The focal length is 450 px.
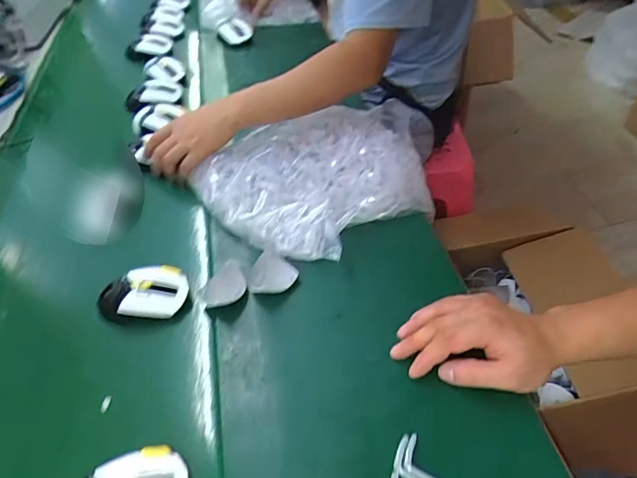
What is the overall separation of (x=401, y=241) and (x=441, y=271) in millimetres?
66

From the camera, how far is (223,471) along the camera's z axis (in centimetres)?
42.0

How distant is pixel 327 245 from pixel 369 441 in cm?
23.7

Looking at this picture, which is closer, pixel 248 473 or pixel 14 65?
pixel 248 473

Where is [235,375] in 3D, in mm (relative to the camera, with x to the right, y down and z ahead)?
(-90, 148, 484)

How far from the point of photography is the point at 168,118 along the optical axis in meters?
0.803

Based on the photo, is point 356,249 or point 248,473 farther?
point 356,249

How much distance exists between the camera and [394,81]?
854 mm

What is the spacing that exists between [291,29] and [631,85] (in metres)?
1.321

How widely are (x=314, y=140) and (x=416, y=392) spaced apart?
413 millimetres

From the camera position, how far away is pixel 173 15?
3.755 ft

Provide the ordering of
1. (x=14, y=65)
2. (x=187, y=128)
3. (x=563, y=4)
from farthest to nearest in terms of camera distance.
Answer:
(x=563, y=4), (x=14, y=65), (x=187, y=128)

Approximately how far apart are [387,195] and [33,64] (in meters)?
0.918

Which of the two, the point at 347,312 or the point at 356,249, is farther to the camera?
the point at 356,249

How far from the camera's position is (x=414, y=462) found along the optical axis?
1.326ft

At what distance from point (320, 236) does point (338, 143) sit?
19.4cm

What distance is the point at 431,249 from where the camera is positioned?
625 mm

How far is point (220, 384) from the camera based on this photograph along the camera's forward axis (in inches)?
19.07

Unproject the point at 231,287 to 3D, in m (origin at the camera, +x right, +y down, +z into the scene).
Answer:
(-0.104, 0.058, 0.534)

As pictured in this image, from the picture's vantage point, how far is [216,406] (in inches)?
18.59

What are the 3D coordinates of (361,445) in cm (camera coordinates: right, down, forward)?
(4.0, 19.2, 41.7)

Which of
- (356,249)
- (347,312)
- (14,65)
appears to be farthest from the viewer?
(14,65)

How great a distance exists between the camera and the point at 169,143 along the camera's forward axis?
66.8 centimetres
